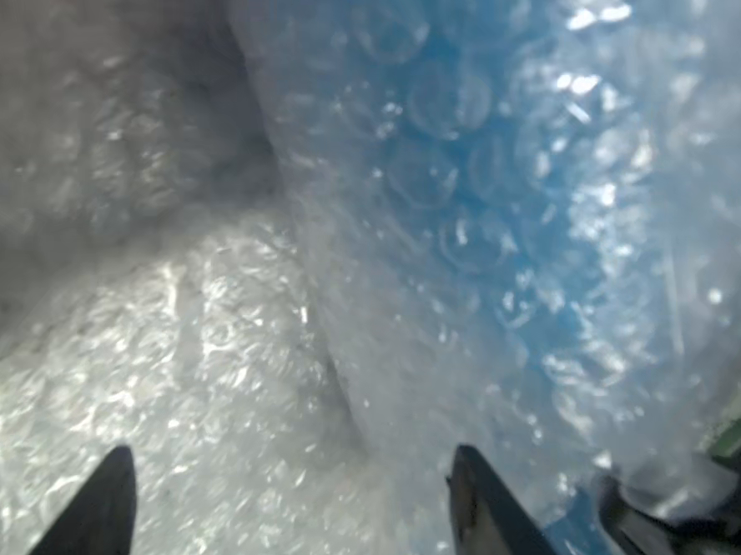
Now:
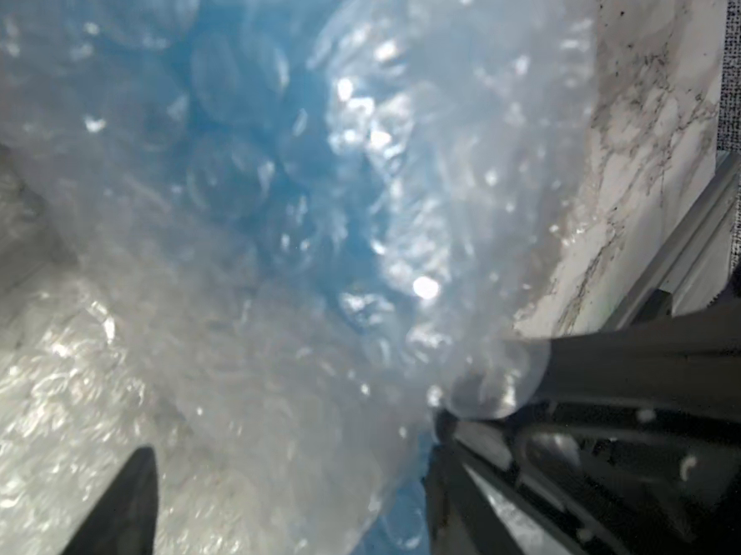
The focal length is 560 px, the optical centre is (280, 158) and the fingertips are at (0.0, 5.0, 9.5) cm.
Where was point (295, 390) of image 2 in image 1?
[466, 413]
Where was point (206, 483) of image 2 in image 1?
[350, 472]
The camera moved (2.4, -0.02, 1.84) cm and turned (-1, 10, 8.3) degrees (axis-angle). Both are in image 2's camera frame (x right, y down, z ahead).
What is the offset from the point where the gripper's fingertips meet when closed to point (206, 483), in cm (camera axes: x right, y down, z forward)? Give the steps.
Match in image 1: (350, 472)
Lens distortion: small
Without the rotation = (350, 472) rotated by (1, -10, -8.3) degrees = (295, 449)
Shift in x = 295 - 206 = 89 px
Pixels from centre = 295 - 280 = 15 px
Depth = (focal length * move right - pixels from centre * move ahead) / shift = (560 * 2.4 - 15 * 1.84) / 89 = (1344 - 27.6) / 89 = 1316.4 / 89 = 14.8 cm
Right of the camera ≈ -2.0 cm
Down from the camera ≈ 8.1 cm
From the fingertips = (right, down, depth) - fingertips = (-2.0, 8.1, 14.8) - (0.0, 5.0, 9.5) = (-2.0, 3.1, 5.3) cm
Between the fingers? no
